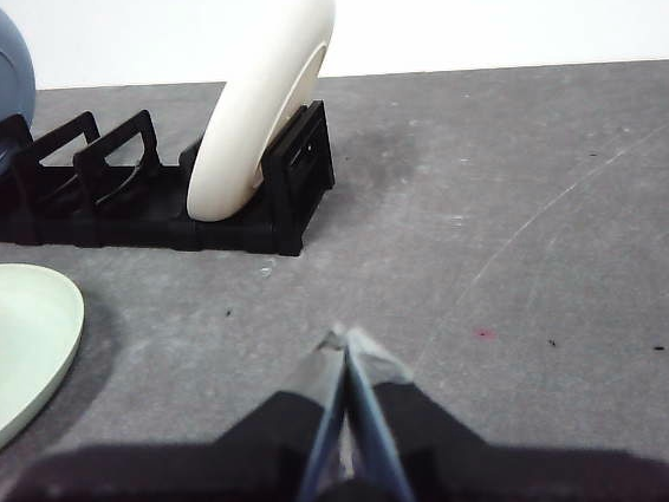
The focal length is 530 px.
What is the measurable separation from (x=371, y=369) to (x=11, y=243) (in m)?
0.458

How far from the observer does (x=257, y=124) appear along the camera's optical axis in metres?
0.335

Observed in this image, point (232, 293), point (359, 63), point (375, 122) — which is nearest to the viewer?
point (232, 293)

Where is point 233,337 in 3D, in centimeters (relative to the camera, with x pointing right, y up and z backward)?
(-6.2, -5.3, -33.0)

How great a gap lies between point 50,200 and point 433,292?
334 millimetres

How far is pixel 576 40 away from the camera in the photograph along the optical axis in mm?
684

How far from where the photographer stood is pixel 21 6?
0.804 m

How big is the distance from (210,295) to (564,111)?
16.72 inches

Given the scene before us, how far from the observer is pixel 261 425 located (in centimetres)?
8.5

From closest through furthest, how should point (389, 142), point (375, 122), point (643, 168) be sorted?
point (643, 168)
point (389, 142)
point (375, 122)

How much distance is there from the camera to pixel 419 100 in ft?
2.119

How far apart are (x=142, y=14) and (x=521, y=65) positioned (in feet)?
1.791

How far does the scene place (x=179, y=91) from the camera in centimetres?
79.2

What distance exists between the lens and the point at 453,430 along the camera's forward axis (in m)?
0.085

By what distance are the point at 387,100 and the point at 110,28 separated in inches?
17.64

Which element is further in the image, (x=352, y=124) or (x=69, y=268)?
(x=352, y=124)

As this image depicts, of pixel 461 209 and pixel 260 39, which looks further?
pixel 461 209

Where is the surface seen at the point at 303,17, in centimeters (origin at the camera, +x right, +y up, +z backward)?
(-1.9, 14.4, -32.6)

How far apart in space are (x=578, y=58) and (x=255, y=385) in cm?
63.5

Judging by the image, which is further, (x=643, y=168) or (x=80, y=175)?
(x=643, y=168)

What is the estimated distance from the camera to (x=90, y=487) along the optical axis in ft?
0.175

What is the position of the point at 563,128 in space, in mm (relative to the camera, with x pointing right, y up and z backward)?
(230, 124, -530)

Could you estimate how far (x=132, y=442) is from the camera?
27.4 cm
